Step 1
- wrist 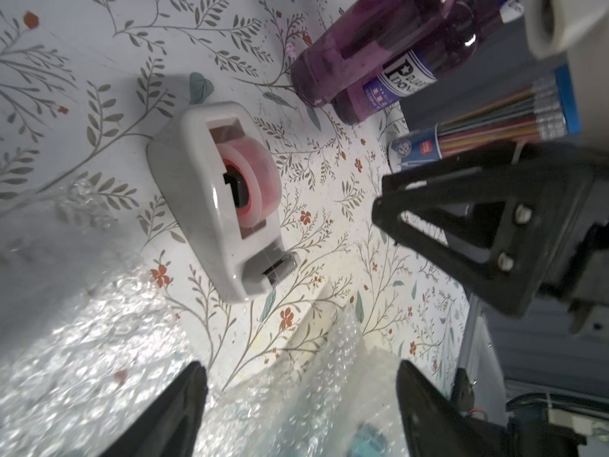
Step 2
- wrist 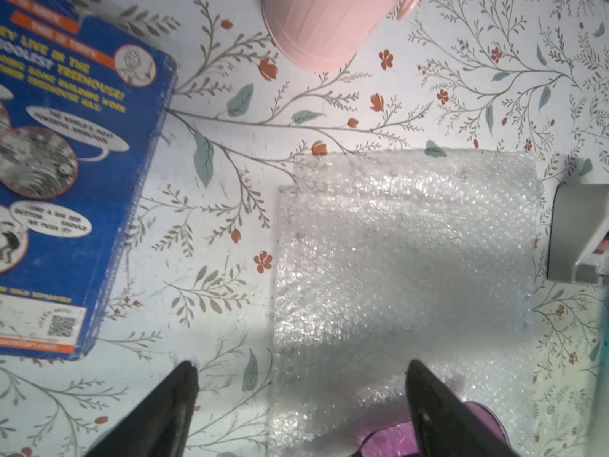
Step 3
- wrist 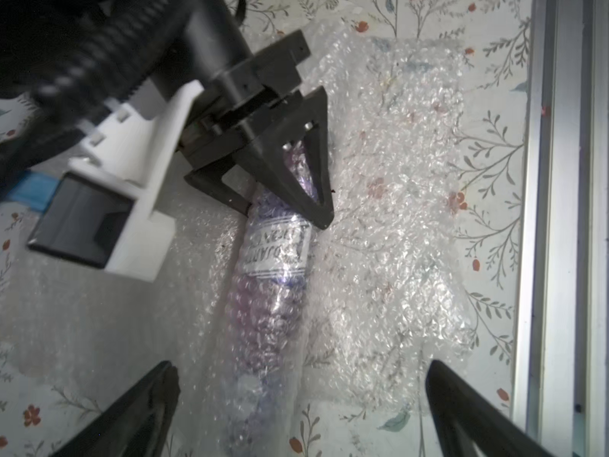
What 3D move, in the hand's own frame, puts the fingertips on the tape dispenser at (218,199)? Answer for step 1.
left 4.5 cm / up 3.7 cm / forward 7.2 cm
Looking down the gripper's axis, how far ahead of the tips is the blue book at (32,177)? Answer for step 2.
about 8.2 cm
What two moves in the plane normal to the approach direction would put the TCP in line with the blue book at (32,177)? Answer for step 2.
left 15.4 cm / up 4.6 cm
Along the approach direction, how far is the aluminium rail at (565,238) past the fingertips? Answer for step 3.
about 11.0 cm
